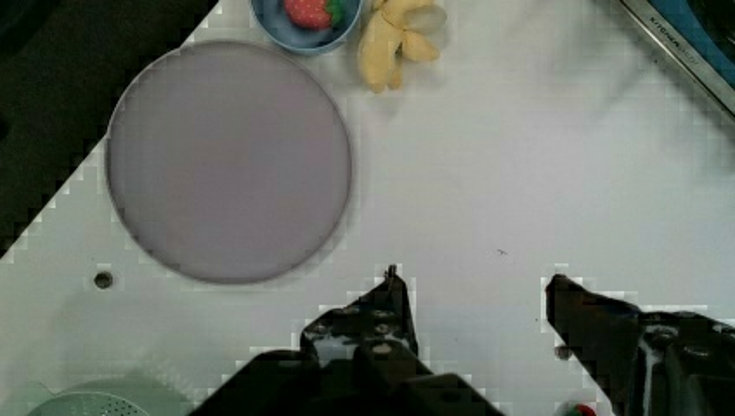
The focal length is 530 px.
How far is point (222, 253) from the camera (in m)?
0.535
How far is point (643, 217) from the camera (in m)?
0.566
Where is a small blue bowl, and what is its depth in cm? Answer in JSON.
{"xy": [304, 40], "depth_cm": 52.9}
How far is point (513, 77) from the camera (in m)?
0.553
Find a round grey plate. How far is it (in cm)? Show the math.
Pixel: (231, 160)
Endpoints: (229, 42), (229, 283)
Apparent size = 283 - 42 = 241 px
Physical size ~ 23.7 cm
Distance = focal length * physical size / apparent size = 530 * 23.7 / 241 = 52.1 cm
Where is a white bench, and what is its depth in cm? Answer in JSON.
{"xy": [486, 163], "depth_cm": 55.6}
